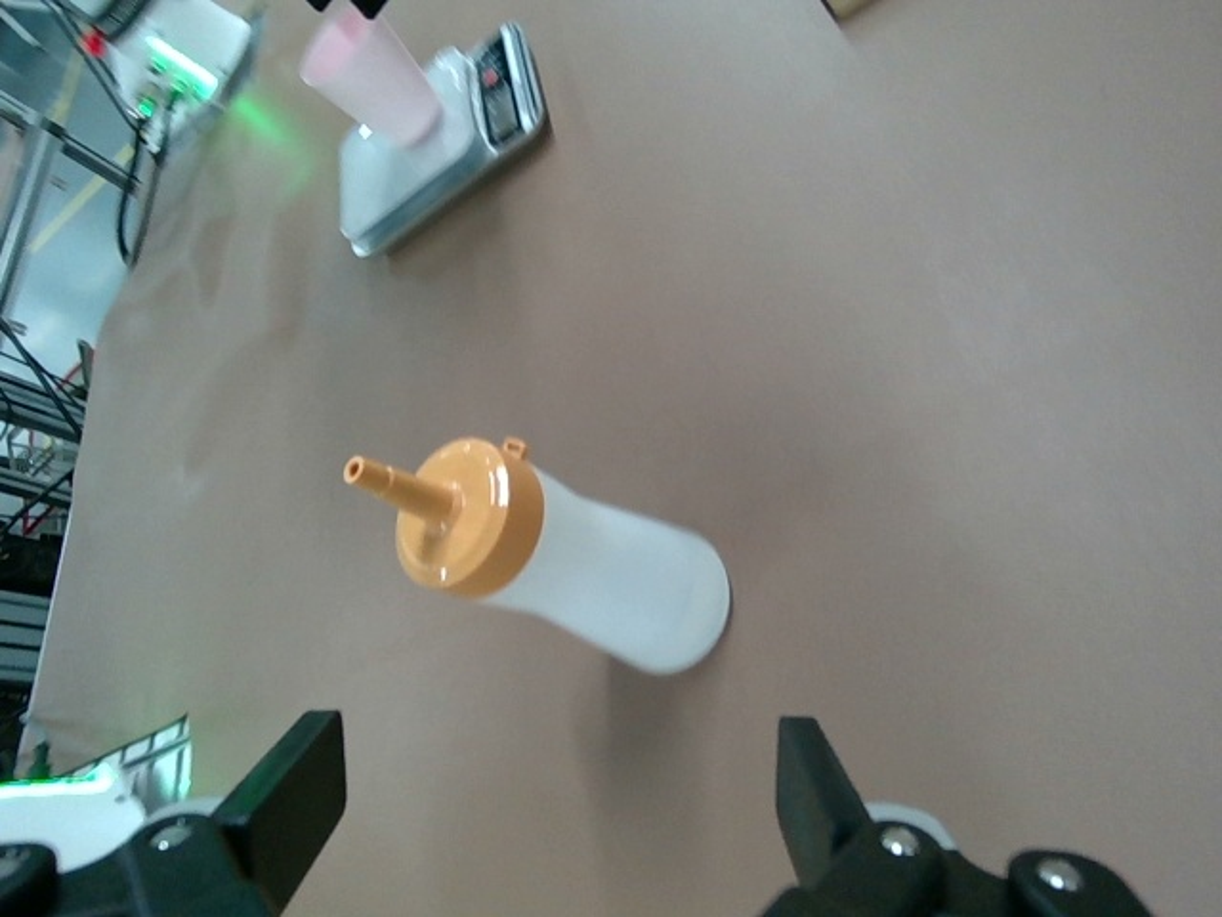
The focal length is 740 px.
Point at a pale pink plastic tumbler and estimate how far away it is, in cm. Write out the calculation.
Pixel: (358, 62)
Endpoints: (349, 113), (401, 42)
Apparent span = sqrt((401 - 349)^2 + (113 - 42)^2) = 88 px
Physical span ≈ 6.5 cm
Depth = focal length * physical span / apparent span = 740 * 6.5 / 88 = 54.7 cm
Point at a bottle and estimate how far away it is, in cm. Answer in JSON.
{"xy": [493, 533], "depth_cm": 23.5}
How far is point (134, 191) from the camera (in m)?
1.071
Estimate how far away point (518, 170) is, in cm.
57.6
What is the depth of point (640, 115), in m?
0.521
